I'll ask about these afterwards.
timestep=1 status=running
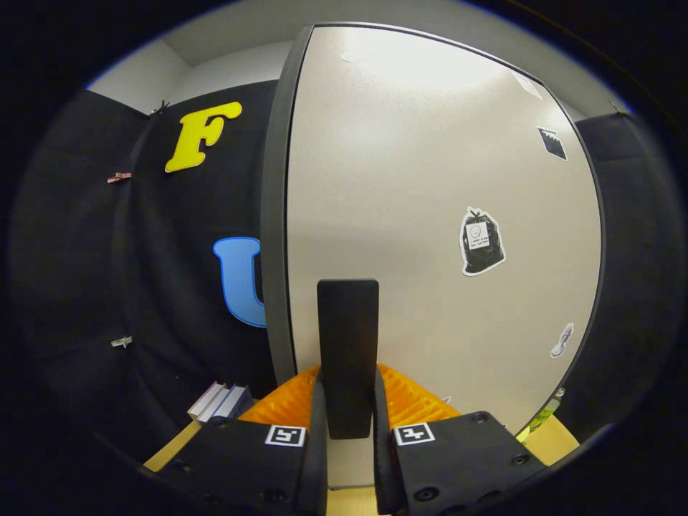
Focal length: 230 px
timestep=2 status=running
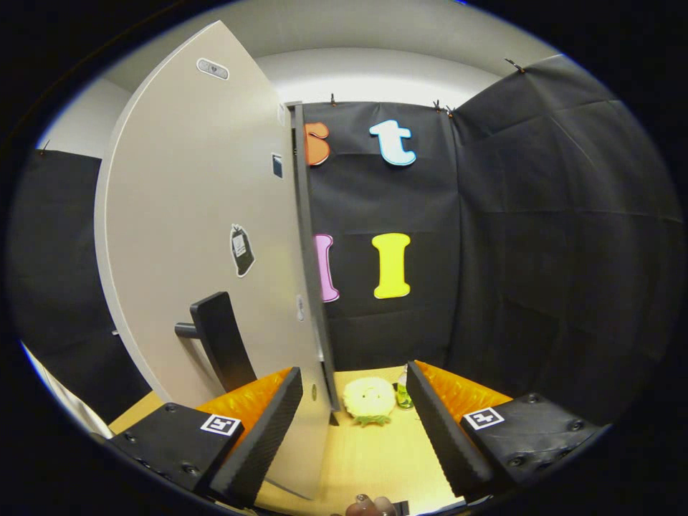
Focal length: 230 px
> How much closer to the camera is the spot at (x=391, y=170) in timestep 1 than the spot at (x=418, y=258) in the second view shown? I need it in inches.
33.5 in
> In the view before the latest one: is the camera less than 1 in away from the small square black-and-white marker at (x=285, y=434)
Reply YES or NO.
NO
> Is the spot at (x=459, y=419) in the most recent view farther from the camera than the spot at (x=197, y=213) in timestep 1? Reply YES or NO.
NO
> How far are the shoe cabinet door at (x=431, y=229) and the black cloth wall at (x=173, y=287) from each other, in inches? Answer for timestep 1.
about 29.1 in
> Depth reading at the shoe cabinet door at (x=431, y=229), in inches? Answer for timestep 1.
about 5.3 in
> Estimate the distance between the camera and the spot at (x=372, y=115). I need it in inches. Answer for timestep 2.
about 35.0 in
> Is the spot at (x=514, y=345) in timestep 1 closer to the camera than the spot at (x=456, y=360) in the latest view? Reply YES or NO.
YES
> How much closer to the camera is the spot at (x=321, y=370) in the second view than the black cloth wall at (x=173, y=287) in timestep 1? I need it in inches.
4.2 in
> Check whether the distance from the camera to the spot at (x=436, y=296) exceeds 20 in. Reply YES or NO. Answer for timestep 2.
YES
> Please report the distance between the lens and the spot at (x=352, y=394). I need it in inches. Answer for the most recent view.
about 22.2 in
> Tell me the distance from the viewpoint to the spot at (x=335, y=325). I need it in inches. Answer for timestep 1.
about 4.2 in
